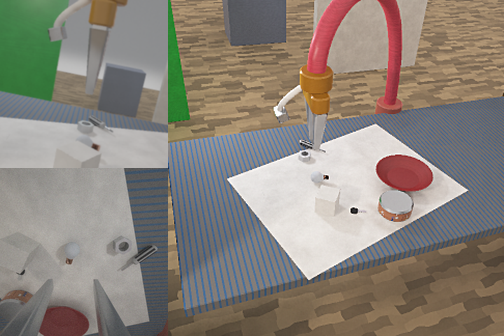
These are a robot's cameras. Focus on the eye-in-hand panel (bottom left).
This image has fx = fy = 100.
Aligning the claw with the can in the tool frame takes 6.0 in left and 5.4 in down.
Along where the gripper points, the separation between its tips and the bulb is 3.3 in.
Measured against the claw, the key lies left.
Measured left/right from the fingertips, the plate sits 2.0 in left.
